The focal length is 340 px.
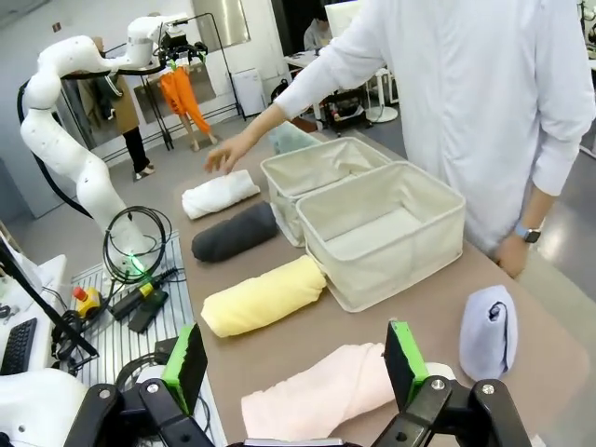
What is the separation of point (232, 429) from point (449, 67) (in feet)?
2.41

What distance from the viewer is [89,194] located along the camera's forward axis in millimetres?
838

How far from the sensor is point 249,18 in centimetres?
374.1

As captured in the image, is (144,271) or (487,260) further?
(144,271)

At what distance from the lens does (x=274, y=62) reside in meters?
4.17

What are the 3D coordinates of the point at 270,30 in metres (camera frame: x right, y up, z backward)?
(-0.370, 2.646, -3.928)

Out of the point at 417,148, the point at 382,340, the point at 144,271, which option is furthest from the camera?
the point at 144,271

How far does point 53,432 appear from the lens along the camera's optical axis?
0.846ft

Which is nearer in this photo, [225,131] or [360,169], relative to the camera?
[360,169]

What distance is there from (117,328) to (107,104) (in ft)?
10.80

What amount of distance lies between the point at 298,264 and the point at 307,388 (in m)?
0.26

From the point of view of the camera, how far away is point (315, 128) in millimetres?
3524

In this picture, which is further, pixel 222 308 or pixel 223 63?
pixel 223 63

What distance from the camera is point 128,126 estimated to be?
9.564ft

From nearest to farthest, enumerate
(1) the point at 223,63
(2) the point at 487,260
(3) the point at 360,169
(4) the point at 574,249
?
(2) the point at 487,260 < (3) the point at 360,169 < (4) the point at 574,249 < (1) the point at 223,63

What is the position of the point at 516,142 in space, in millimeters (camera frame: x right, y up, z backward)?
(402, 161, -520)

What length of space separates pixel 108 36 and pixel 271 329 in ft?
13.67

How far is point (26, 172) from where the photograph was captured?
10.032 ft

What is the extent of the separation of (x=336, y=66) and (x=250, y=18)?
152.91 inches

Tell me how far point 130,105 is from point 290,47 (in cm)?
223.6

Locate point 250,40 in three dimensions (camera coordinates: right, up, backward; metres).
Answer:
(-0.631, 2.472, -3.902)

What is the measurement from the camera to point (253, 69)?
384.0cm

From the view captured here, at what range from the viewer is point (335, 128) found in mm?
3328
